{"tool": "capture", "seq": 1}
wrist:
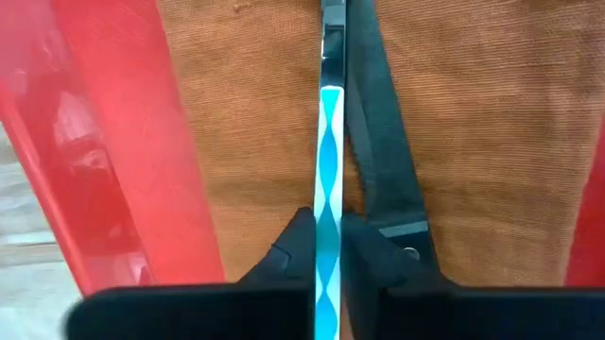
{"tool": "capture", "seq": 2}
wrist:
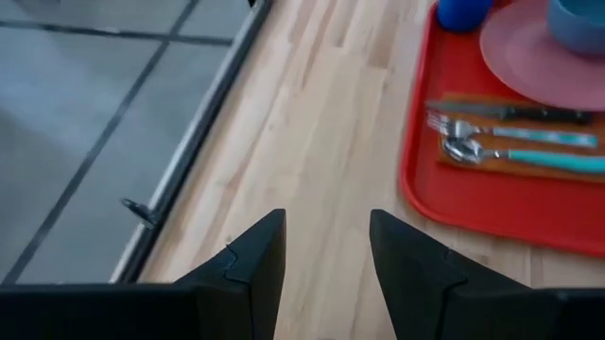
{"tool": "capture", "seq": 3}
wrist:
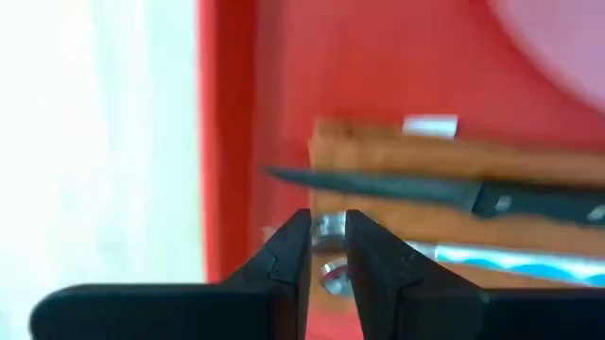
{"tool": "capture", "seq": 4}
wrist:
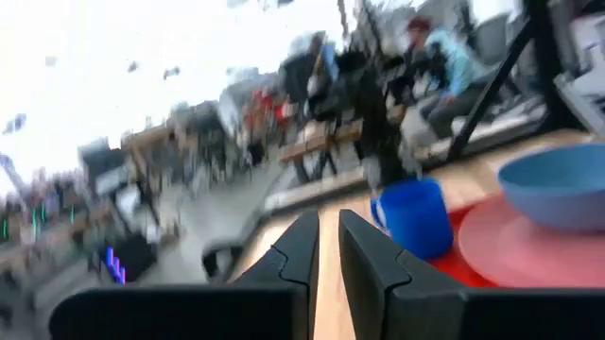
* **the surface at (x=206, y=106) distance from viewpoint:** 164 in
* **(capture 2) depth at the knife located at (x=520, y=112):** 17 in
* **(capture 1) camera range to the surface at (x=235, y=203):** 5 in
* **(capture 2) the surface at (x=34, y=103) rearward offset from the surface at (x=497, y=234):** 66 in
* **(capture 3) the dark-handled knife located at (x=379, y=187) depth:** 6 in
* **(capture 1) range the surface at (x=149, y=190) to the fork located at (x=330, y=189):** 3 in
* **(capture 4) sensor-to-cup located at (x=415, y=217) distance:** 16 in
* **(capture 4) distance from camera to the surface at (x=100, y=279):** 121 in
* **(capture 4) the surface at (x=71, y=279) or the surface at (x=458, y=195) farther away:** The surface at (x=71, y=279)
